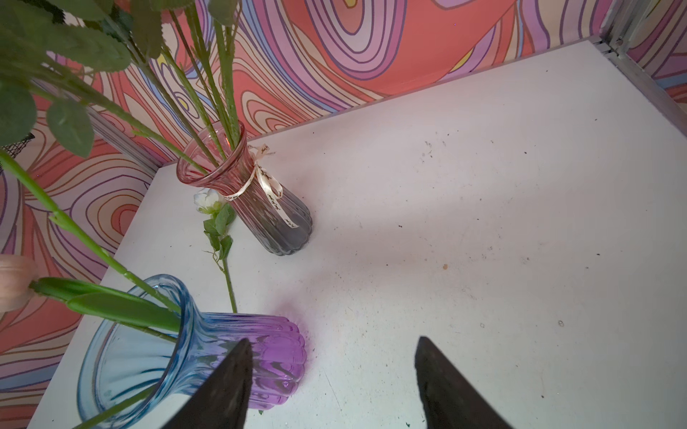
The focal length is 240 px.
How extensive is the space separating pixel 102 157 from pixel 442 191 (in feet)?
2.976

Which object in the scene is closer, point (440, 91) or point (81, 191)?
point (440, 91)

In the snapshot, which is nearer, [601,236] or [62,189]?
[601,236]

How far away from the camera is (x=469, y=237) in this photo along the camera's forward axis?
344 millimetres

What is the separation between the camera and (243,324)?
0.265m

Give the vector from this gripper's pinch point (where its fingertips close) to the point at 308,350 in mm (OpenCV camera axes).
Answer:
(-29, 135, 254)

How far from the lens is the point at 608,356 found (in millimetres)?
242

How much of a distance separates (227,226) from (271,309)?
225mm

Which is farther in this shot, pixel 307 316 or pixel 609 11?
pixel 609 11

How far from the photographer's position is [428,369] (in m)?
0.080

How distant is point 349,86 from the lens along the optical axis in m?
0.577

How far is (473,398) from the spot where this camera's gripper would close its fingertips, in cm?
5.0

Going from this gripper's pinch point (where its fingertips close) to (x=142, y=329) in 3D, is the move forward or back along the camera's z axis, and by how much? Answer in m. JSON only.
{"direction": "forward", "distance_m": 0.117}

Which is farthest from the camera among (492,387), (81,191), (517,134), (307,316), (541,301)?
(81,191)

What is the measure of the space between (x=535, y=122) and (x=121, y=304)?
0.575m

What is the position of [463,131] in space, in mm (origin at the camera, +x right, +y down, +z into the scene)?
(244, -141, 437)

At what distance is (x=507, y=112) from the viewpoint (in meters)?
0.425

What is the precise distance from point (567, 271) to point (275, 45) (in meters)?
0.616

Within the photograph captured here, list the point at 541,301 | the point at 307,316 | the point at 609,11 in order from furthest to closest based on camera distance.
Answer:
the point at 609,11 → the point at 307,316 → the point at 541,301

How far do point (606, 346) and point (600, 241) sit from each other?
113mm

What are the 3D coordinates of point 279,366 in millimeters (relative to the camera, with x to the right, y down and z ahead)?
(-59, 170, 284)

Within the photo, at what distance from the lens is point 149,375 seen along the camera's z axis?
206 millimetres

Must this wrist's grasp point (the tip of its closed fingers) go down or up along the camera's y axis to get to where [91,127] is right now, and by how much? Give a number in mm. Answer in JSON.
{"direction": "up", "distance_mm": 100}

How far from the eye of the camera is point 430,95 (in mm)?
513

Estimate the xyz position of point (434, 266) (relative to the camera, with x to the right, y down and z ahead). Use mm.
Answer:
(150, 71, 343)

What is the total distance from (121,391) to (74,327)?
0.636 meters

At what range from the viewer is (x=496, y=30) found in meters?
0.467
